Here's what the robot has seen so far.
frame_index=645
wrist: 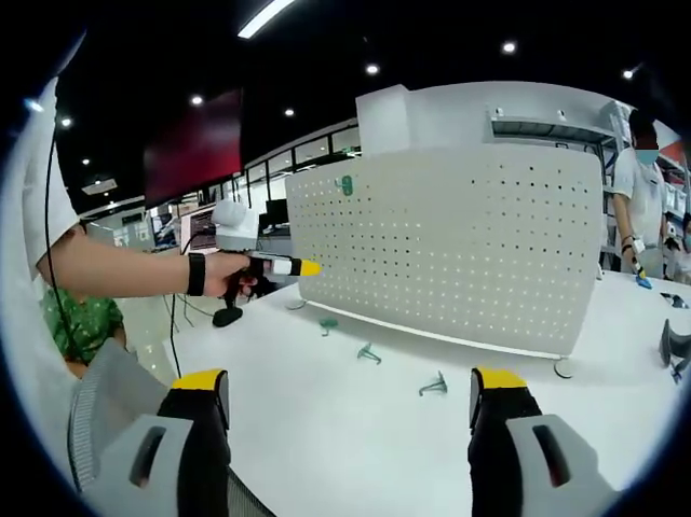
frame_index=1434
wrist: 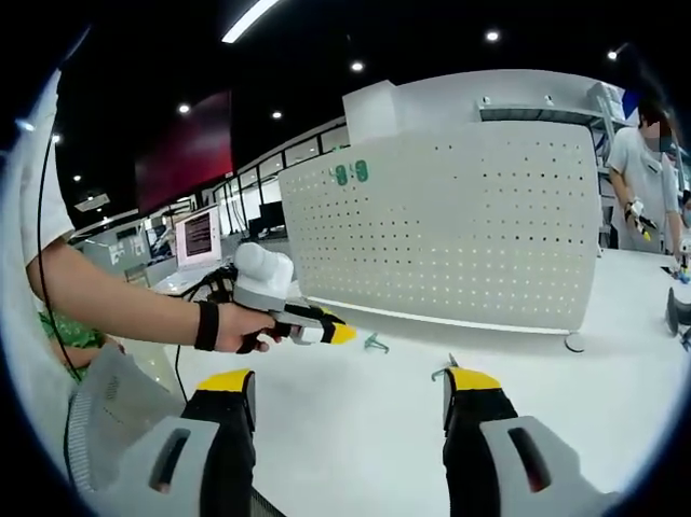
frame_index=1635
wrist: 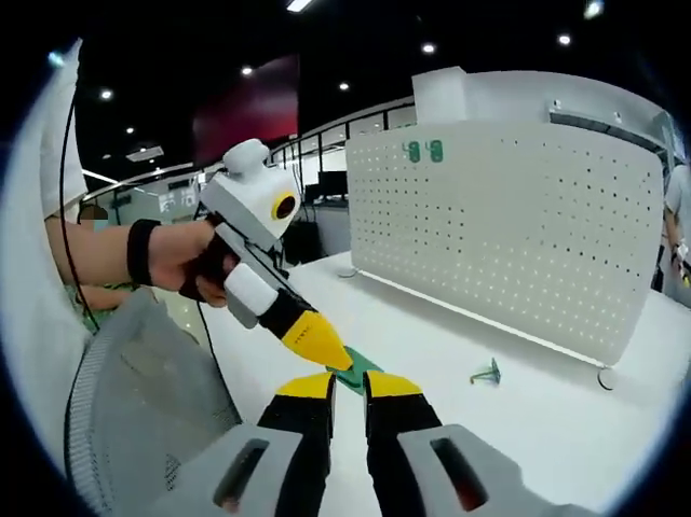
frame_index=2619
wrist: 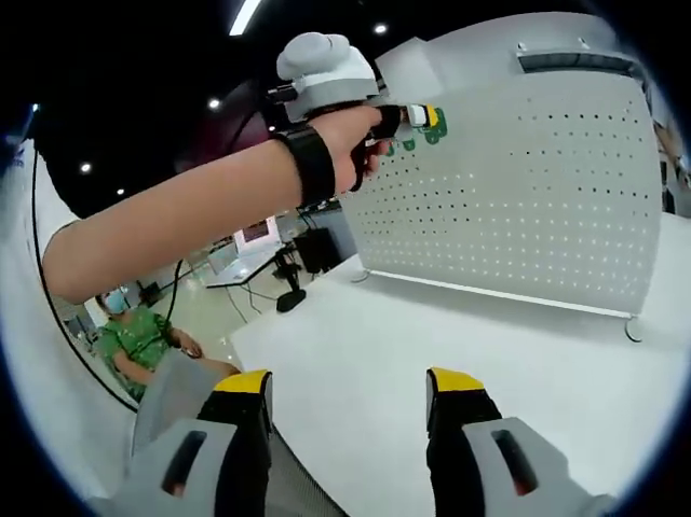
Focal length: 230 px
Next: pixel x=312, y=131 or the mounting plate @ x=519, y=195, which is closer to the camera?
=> pixel x=312, y=131
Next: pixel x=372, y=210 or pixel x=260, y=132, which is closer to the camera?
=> pixel x=372, y=210
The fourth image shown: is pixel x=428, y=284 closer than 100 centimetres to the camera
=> yes
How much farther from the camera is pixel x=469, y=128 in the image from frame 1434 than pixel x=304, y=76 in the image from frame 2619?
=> 15.4 centimetres
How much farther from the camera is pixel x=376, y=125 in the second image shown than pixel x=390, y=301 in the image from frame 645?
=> 193.2 centimetres
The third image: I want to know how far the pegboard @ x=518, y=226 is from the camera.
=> approximately 29.0 centimetres
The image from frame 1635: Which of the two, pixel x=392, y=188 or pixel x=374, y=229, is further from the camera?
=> pixel x=374, y=229
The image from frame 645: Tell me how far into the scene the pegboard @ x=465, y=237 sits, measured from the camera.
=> approximately 34.9 centimetres
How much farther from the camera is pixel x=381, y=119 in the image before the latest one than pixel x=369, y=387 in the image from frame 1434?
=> 321.8 centimetres
